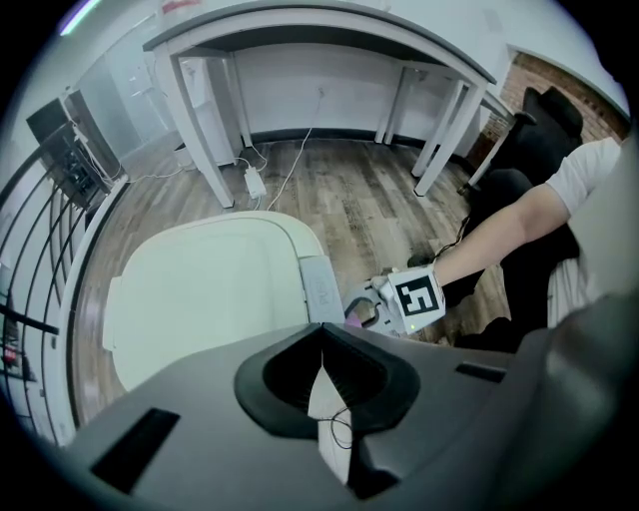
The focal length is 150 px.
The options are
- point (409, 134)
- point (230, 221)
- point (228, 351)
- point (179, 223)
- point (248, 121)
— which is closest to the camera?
point (228, 351)

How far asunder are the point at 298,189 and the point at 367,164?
54.3 cm

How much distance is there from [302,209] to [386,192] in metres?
0.50

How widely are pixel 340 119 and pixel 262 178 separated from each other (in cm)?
80.3

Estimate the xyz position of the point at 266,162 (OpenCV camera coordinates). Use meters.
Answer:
(-0.348, -0.585, 0.881)

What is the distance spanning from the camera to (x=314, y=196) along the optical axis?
732 millimetres

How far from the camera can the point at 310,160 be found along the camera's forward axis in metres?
0.90

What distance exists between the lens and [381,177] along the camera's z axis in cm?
85.7

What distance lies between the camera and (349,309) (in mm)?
268

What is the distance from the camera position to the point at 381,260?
573mm

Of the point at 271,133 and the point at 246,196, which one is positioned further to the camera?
the point at 271,133

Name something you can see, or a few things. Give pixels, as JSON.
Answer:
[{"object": "lid", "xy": [201, 298]}]

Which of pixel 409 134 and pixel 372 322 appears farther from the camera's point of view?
pixel 409 134

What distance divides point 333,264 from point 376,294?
1.062 feet

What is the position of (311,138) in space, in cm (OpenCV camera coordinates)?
(-6.6, -91.8, 106.1)

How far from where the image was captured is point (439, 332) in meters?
0.44

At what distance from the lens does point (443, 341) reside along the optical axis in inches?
16.61

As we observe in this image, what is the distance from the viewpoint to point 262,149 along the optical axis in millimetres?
971
